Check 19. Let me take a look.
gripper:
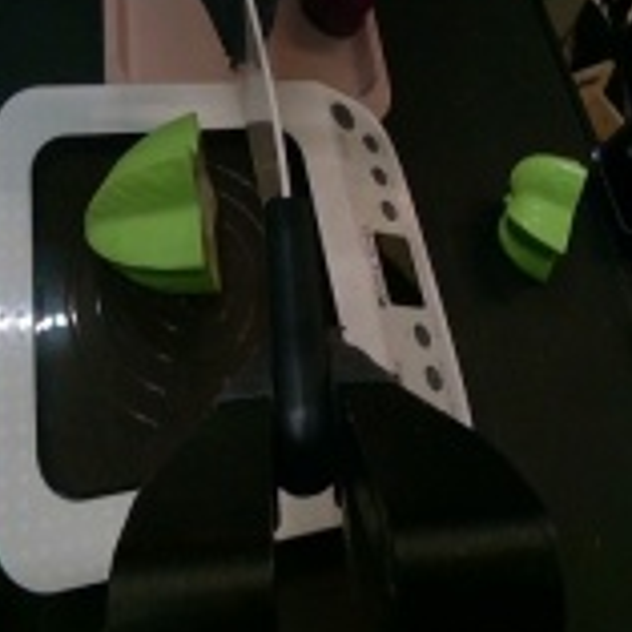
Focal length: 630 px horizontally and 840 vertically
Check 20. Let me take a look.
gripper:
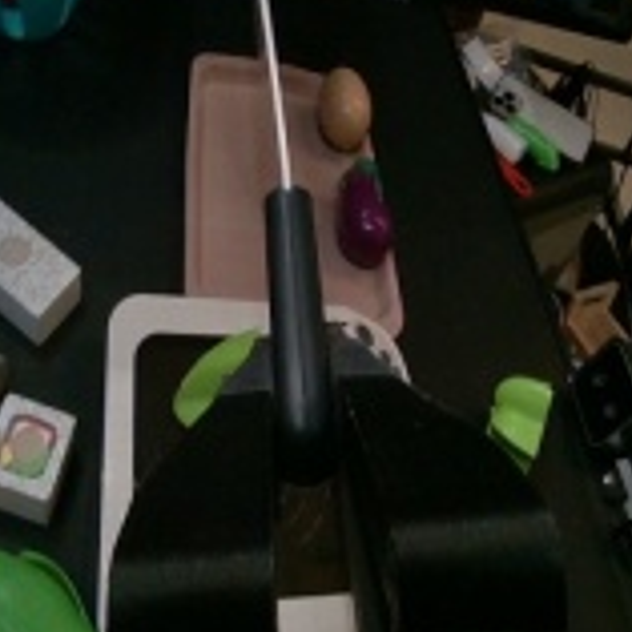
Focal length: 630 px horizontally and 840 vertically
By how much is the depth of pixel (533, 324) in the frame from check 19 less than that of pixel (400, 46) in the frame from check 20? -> 266 mm
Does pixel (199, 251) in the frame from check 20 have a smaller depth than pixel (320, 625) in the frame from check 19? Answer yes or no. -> no
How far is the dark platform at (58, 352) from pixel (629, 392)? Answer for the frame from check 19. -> approximately 258 mm
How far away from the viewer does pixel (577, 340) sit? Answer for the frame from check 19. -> approximately 313 mm
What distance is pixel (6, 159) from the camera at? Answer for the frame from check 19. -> approximately 232 mm
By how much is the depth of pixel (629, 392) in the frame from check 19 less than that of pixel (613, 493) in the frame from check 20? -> 85 mm
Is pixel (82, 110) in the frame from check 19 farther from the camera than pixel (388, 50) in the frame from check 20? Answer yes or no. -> no
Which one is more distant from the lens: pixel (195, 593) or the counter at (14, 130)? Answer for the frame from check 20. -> the counter at (14, 130)
